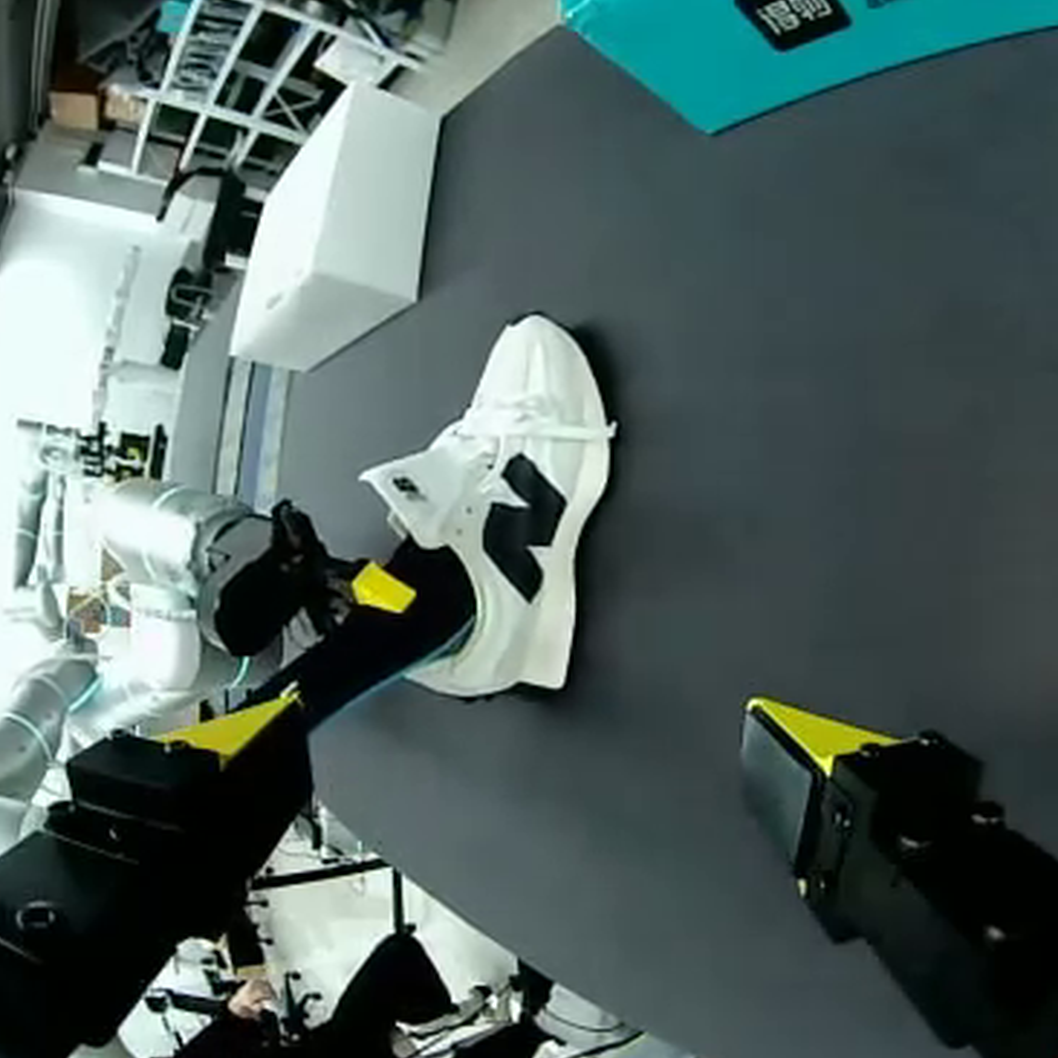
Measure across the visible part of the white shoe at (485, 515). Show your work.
Actual size ≈ 14.3 cm
Endpoints: (409, 535), (606, 486)
Apparent size = √((606 − 409)² + (535 − 486)²) = 203 px
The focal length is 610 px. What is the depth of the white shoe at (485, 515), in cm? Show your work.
Depth = focal length × actual size / apparent size = 610 × 14.3 / 203 = 43.0 cm
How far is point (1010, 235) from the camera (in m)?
0.228
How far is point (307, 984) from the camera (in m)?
2.878
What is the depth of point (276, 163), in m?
4.248
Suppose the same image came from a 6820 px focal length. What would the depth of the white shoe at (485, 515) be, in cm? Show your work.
Depth = focal length × actual size / apparent size = 6820 × 14.3 / 203 = 480.4 cm
